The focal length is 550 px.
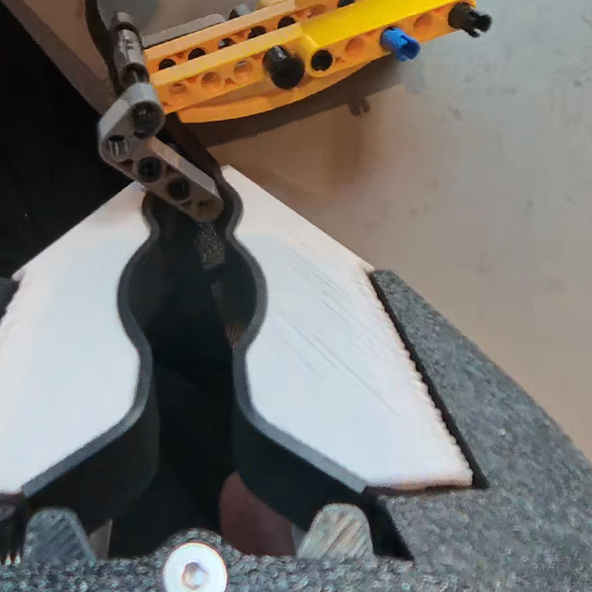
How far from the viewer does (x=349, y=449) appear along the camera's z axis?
0.073 m

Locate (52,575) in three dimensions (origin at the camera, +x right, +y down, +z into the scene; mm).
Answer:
(-23, 26, 52)

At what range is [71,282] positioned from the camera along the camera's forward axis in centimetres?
8.9

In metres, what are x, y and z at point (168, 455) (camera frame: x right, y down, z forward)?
(-0.034, 0.039, 0.140)

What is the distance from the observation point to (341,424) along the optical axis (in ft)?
0.247

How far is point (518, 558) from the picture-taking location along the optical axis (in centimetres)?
6.6

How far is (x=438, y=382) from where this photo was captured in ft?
0.273

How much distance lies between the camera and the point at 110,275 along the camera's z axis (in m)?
0.091

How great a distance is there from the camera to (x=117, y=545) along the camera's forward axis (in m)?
0.206

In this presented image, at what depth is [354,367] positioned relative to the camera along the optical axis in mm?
83

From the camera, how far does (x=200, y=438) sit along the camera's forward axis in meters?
0.137

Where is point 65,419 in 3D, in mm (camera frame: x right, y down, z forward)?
(-30, 16, 69)
